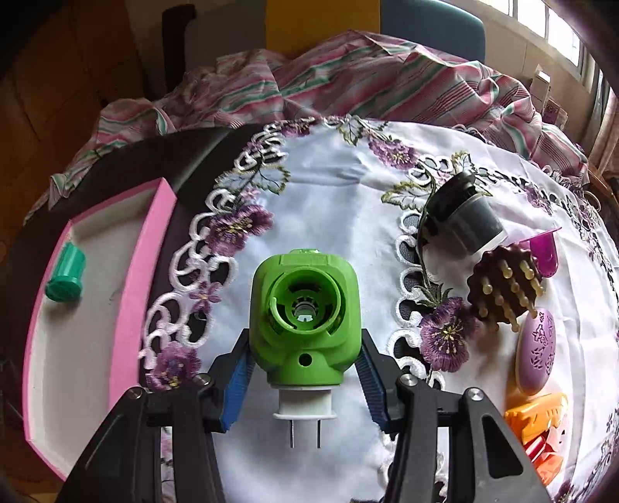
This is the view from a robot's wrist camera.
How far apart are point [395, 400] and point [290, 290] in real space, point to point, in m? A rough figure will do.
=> approximately 0.06 metres
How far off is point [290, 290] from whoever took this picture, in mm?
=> approximately 98 millimetres
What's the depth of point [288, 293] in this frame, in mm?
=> approximately 98 millimetres
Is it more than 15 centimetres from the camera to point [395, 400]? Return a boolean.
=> false
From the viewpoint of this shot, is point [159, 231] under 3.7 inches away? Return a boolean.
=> false
